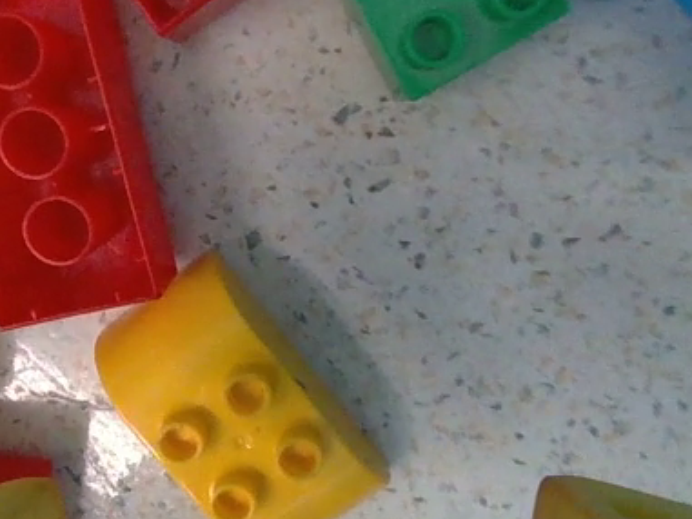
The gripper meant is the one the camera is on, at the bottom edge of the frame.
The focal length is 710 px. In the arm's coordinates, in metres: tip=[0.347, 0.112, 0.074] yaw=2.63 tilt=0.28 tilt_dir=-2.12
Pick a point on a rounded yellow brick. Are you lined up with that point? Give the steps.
Rounded yellow brick: pixel (242, 411)
Spot straight below the gripper: (292, 389)
Gap right in the picture ≈ -0.010 m
Gap up in the picture ≈ -0.003 m
Picture right, in the arm's axes = (cos(yaw), sin(yaw)) = (cos(2.63), sin(2.63)) = (-0.872, 0.490)
Picture up, in the arm's axes = (-sin(yaw), cos(yaw)) = (-0.490, -0.872)
Move = gap right · picture right + gap up · picture up = -0.010 · (-0.872, 0.490) + (-0.003) · (-0.490, -0.872) = (0.010, -0.002) m
Goal = tip + move = (0.347, 0.112) + (0.010, -0.002) = (0.357, 0.110) m
Length of the move = √(0.010² + (-0.002)²) = 0.010 m
Lined up (within 0.02 m)? 0.010 < 0.02, so yes
